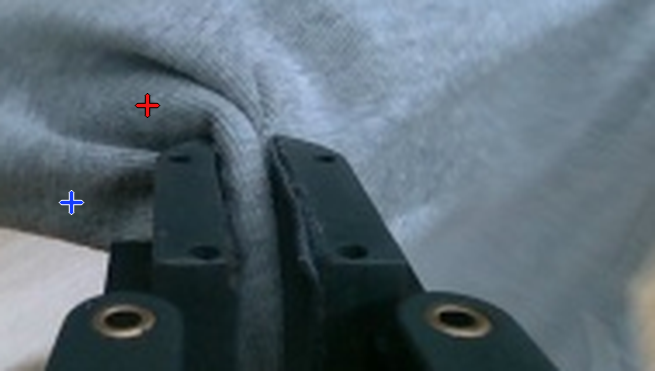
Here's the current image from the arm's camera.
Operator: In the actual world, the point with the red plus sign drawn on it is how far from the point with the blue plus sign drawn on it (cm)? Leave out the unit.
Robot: 1.8
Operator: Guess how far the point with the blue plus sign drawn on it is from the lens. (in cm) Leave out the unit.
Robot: 10.1
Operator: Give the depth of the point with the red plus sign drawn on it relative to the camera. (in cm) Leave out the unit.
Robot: 9.8
